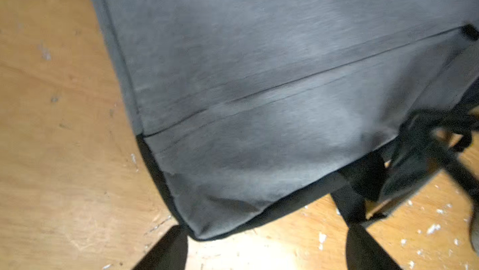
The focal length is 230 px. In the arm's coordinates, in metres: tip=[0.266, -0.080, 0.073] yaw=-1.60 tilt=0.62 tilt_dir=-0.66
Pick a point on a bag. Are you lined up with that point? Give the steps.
Bag: at (291, 23)
Spot straight below the gripper: (221, 187)
Error right in the picture ≈ 0.045 m
Error up in the picture ≈ 0.102 m
Picture right, in the arm's axes = (cos(yaw), sin(yaw)) = (cos(-1.60), sin(-1.60)) = (-0.029, -1.000)
Picture up, in the arm's axes = (-sin(yaw), cos(yaw)) = (1.000, -0.029)
Move = error right × picture right + error up × picture up = 0.045 × (-0.029, -1.000) + 0.102 × (1.000, -0.029) = (0.101, -0.048) m
Target = tip + move = (0.266, -0.080) + (0.101, -0.048) = (0.367, -0.128) m
Distance to move = √(0.101² + (-0.048)²) = 0.112 m
Lined up (within 0.02 m)? 0.112 ≥ 0.02, so no
